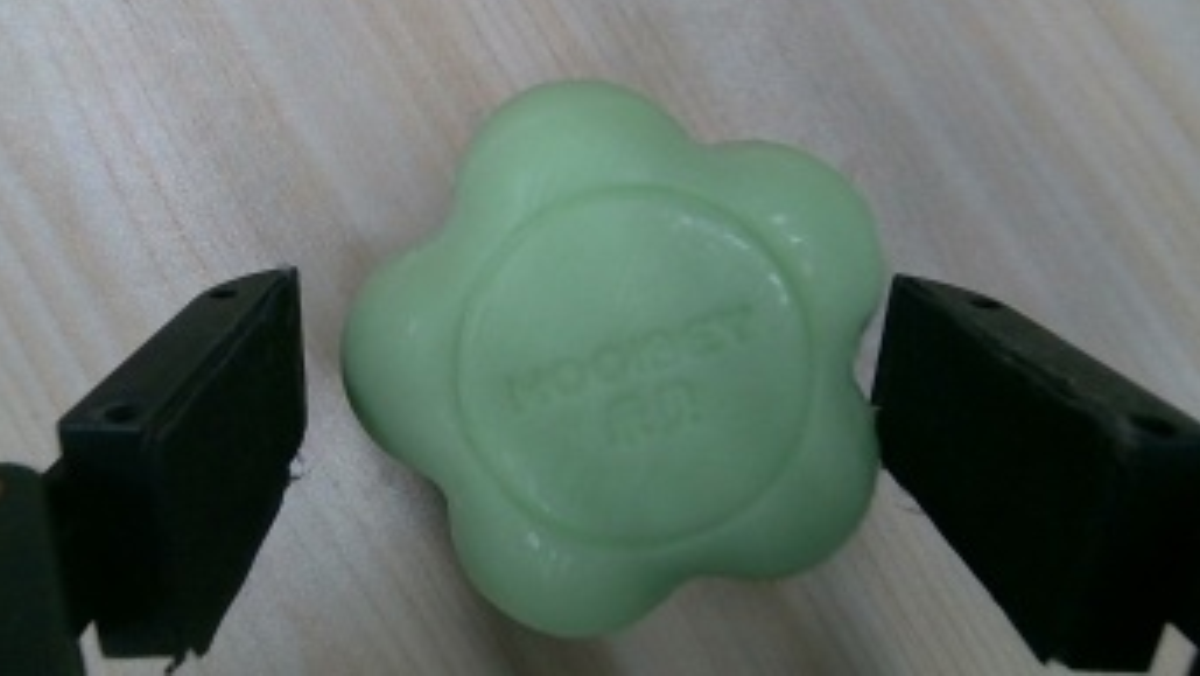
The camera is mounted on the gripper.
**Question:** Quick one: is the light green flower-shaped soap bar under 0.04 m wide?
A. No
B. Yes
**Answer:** A

